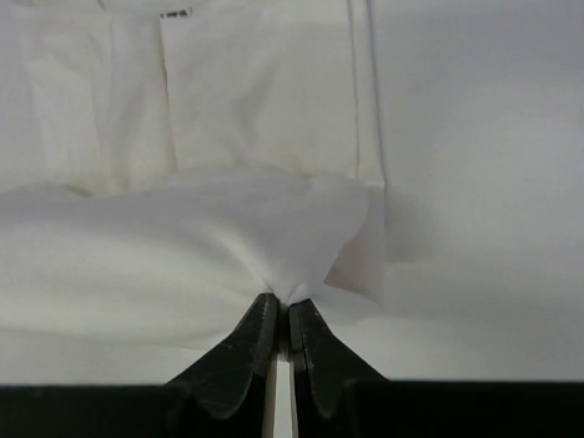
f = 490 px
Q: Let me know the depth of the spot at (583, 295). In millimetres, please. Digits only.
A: 317
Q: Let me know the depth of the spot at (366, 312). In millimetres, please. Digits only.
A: 337
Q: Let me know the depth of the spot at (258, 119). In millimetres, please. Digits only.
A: 339
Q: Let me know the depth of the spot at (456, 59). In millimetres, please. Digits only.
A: 309
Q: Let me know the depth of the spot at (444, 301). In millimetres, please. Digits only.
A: 333
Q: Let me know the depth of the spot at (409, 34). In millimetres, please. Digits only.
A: 313
